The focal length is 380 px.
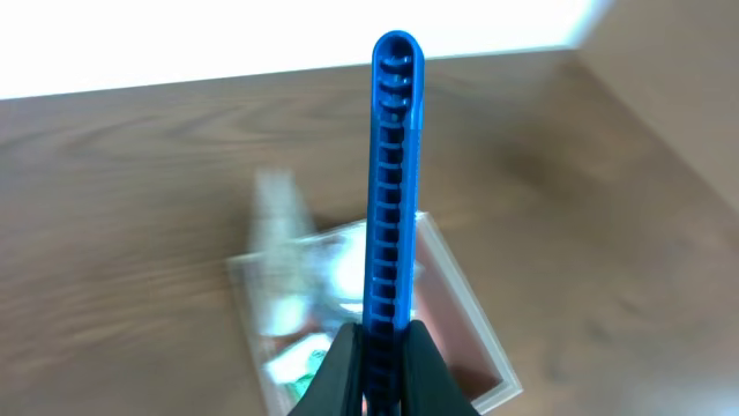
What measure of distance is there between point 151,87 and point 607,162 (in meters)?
0.777

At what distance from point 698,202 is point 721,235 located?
6.8 centimetres

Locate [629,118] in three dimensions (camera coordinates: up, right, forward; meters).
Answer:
(0.195, 0.553, 0.798)

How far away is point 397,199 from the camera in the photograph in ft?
0.267

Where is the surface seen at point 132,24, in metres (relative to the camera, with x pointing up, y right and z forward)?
(0.230, -0.300, 0.462)

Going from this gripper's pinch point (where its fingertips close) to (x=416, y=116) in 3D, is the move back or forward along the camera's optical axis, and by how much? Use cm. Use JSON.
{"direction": "back", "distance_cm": 1.8}

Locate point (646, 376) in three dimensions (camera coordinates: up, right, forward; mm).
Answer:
(-209, 343, 465)

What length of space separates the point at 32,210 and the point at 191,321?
21.7 centimetres

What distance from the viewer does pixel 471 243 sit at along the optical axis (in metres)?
0.514

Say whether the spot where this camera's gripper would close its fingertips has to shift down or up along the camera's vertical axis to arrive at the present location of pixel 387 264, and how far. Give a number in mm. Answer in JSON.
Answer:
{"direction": "up", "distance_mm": 22}

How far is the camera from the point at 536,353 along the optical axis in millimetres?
448

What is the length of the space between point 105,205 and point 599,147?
0.801 meters

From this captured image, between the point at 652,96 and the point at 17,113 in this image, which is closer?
the point at 17,113

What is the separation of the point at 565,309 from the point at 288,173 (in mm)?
409

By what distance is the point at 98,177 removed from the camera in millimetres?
441

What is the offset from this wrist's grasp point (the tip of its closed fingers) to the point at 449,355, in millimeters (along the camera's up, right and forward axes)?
(-125, 85, 311)

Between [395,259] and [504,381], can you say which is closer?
[395,259]

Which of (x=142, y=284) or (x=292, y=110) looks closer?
(x=142, y=284)

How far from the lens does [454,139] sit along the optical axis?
62.5 cm

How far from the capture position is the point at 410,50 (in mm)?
74

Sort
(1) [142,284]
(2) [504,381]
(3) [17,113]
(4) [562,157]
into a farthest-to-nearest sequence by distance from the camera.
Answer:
(4) [562,157] > (3) [17,113] > (1) [142,284] > (2) [504,381]

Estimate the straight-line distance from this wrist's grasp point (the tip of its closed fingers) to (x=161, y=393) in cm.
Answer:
33.7

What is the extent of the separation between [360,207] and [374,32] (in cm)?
32.4

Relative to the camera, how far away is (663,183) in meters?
0.696

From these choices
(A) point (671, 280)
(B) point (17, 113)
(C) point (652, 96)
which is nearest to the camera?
(B) point (17, 113)

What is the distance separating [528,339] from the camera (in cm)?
45.4

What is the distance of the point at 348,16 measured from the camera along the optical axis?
23.05 inches
